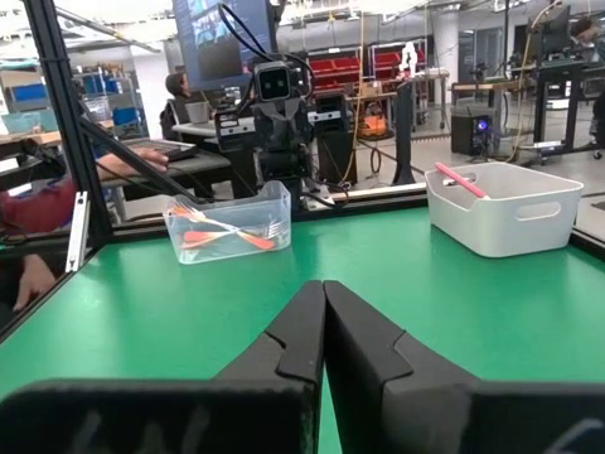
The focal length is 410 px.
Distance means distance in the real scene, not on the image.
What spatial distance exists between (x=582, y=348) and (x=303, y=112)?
1.349ft

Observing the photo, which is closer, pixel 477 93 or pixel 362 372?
pixel 362 372

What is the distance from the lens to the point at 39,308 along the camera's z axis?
52.9 centimetres

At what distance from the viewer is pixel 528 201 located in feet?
1.674

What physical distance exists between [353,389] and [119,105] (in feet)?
14.707

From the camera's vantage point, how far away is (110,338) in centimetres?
44.0

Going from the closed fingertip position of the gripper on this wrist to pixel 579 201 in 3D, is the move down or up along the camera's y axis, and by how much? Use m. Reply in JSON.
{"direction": "up", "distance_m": 0.051}

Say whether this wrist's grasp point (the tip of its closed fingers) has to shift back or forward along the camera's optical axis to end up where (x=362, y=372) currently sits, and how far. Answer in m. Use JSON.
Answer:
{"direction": "back", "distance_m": 0.040}

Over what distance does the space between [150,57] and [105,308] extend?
4.320 metres

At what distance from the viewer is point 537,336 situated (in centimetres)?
38.1

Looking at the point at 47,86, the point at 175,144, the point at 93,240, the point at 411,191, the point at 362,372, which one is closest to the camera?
the point at 362,372

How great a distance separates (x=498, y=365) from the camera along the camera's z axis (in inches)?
13.80

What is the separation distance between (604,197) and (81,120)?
3.743 meters

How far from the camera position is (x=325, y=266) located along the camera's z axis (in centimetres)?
56.3

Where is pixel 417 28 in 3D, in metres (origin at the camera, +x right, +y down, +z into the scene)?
(1.291, -2.232, 4.666)

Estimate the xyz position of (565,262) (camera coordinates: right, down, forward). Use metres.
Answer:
(0.320, 0.044, 0.511)

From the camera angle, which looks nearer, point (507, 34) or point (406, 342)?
point (406, 342)

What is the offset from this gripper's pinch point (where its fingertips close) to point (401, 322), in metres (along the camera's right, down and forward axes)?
(0.094, 0.078, 0.312)

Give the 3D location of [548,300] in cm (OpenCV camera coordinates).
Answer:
(25.6, 7.7, 43.6)

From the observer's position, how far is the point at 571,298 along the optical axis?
1.426 ft

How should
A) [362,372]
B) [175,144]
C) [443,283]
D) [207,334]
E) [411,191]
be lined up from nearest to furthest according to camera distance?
[362,372] → [207,334] → [443,283] → [411,191] → [175,144]

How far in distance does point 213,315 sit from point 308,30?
4.668m

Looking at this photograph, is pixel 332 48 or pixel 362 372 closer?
pixel 362 372

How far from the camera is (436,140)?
509.6 centimetres

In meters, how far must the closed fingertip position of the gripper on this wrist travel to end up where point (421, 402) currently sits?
0.062

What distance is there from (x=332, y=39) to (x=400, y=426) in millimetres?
5019

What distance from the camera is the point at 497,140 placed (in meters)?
4.748
